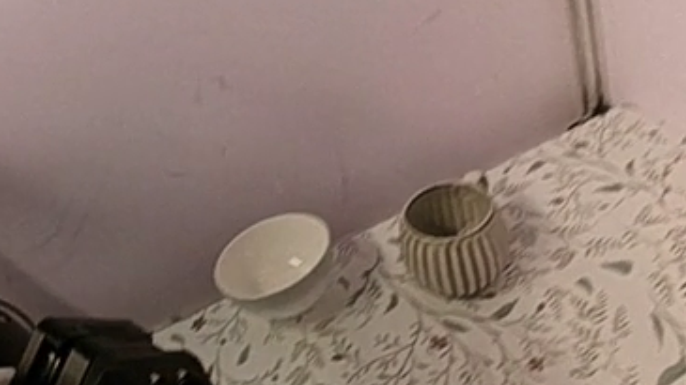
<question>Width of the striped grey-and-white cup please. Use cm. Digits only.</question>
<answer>9.4</answer>
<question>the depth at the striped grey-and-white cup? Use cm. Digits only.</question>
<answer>52.5</answer>
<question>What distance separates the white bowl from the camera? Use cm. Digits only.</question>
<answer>64.9</answer>
